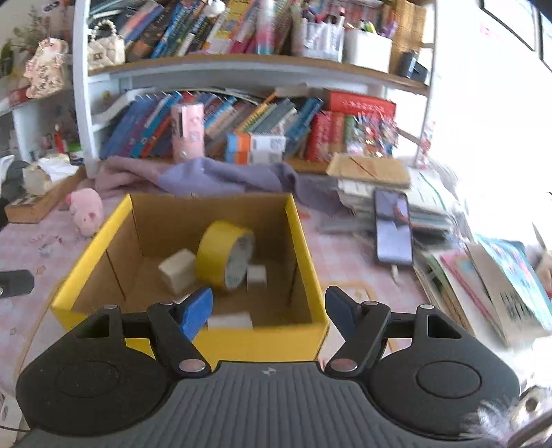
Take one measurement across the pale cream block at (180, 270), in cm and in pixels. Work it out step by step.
Real size ~ 5.0 cm
Edge pixels: (170, 256), (191, 285)
Apparent size = sqrt((191 - 170)**2 + (285 - 256)**2) = 36 px
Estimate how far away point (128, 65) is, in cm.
48.8
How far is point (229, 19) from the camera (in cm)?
48.8
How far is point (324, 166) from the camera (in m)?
0.693
